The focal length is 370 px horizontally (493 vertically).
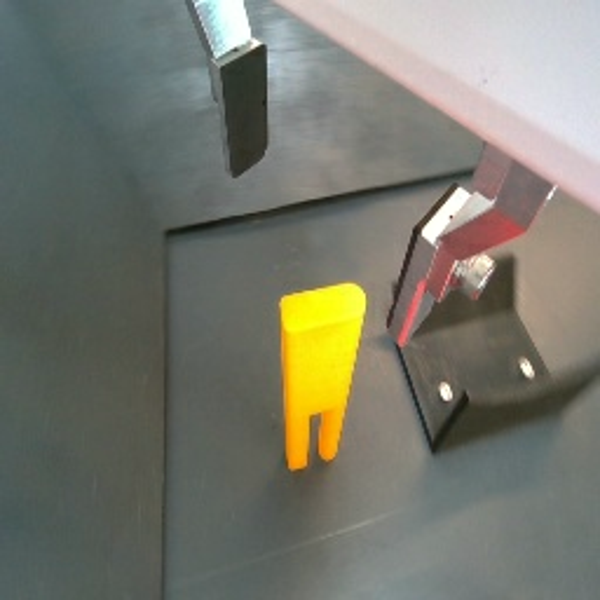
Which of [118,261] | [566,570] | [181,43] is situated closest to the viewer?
[566,570]

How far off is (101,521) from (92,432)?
44 millimetres

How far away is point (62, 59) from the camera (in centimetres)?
35.1

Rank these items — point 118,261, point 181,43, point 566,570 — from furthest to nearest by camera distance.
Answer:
point 181,43
point 118,261
point 566,570

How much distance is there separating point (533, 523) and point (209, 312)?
11.44 inches

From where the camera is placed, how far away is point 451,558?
0.255 meters

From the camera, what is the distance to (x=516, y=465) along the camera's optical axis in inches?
11.17

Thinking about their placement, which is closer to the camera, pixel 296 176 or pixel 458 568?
pixel 458 568

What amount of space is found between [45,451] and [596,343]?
1.453ft

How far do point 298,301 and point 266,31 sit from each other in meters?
0.299

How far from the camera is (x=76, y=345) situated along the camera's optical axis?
25.9 centimetres

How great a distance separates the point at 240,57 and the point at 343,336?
9.9 cm

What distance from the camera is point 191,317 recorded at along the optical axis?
13.64 inches

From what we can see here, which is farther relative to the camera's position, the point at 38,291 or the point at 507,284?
the point at 507,284

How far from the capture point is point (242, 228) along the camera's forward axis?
0.399m

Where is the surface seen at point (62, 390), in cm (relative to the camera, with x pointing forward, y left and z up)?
(24.0, 15.2, -4.3)

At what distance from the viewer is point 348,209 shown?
412mm

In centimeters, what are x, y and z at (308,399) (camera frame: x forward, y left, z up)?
(20.5, -0.8, -4.1)

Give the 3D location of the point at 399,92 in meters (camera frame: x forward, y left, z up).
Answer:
(0.403, -0.118, 0.174)

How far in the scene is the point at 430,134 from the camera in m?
0.414

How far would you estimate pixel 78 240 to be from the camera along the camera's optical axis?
11.66 inches

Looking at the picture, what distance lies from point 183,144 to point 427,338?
0.280 metres

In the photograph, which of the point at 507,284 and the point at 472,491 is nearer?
the point at 472,491
